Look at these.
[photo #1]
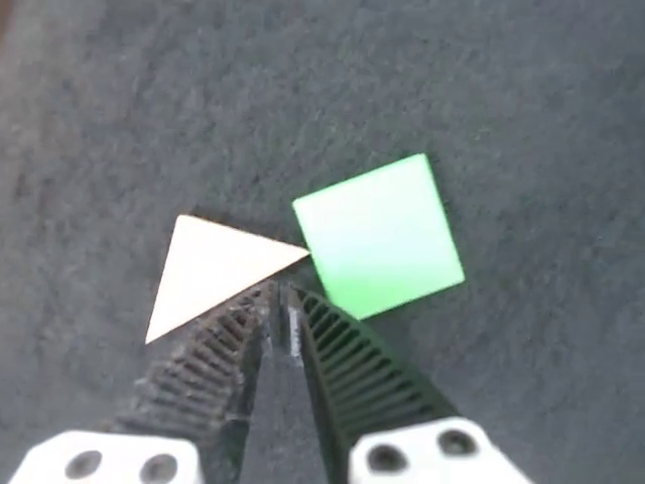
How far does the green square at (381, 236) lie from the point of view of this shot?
119 mm
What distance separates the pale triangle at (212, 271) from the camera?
123 mm
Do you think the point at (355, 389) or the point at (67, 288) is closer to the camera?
the point at (355, 389)
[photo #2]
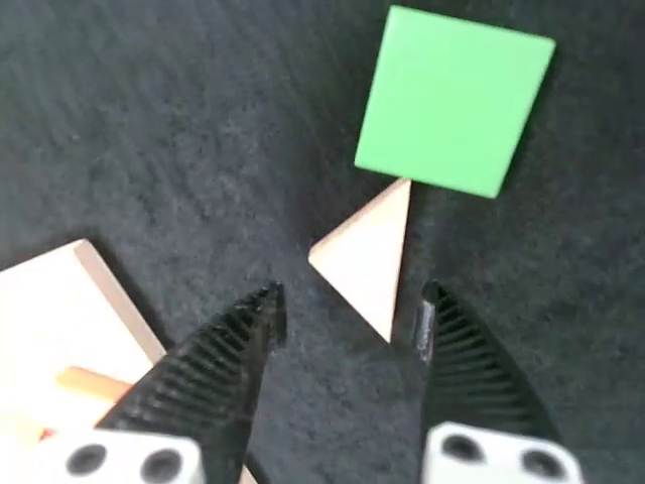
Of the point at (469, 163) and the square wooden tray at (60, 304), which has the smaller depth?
the point at (469, 163)
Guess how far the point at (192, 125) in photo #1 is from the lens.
113 mm
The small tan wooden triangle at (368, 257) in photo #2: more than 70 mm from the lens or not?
yes
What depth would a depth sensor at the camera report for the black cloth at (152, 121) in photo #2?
118 mm
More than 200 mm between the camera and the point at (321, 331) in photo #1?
no
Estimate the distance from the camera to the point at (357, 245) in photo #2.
120 mm
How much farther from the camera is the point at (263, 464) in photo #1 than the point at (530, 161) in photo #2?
39 mm
